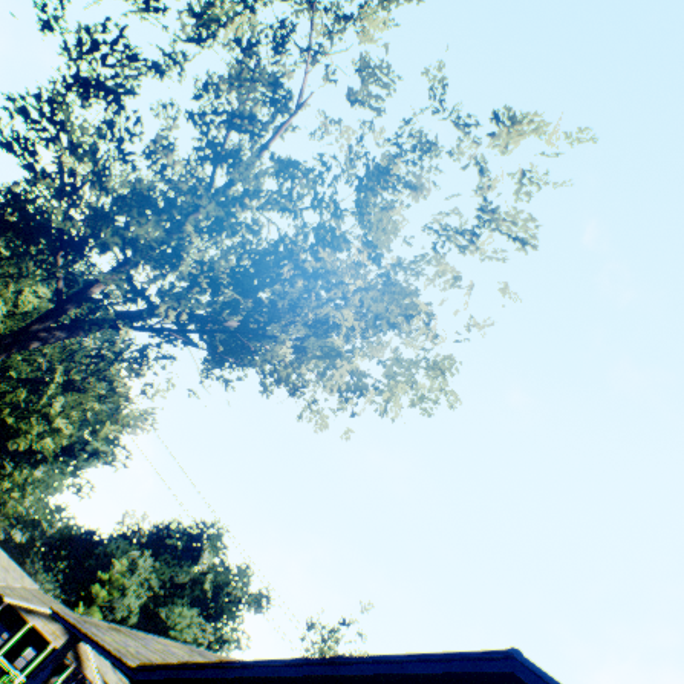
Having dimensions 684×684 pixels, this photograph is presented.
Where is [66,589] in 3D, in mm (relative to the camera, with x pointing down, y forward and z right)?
(34470, 69980, -38396)

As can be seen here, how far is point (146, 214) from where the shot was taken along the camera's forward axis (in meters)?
8.90

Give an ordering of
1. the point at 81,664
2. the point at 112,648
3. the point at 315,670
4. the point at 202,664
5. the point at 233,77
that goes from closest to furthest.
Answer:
the point at 315,670
the point at 202,664
the point at 112,648
the point at 233,77
the point at 81,664

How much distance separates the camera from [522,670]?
5760 millimetres

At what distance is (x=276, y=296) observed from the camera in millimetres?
13779

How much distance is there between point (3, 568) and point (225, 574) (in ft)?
134

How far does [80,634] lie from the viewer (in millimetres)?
10441

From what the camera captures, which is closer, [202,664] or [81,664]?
[202,664]

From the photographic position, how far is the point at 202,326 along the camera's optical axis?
52.5 feet

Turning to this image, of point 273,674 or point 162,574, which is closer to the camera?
point 273,674

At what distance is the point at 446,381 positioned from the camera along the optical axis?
17625 mm

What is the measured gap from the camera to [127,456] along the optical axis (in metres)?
68.5

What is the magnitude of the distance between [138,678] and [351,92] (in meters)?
13.6

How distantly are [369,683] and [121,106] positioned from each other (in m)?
11.2

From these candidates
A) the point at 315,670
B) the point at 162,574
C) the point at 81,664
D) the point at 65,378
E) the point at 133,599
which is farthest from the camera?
the point at 162,574

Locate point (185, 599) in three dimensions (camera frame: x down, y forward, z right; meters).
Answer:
(36.77, 71.56, -22.33)

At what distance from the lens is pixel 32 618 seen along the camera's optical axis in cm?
3691

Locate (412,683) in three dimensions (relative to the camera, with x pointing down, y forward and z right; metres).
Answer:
(4.62, 6.72, 0.97)

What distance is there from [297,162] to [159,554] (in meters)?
81.3

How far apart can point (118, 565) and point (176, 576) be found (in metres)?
16.9

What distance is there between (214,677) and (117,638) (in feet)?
14.0

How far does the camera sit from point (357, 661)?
6800 mm

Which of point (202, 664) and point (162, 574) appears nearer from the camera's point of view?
point (202, 664)
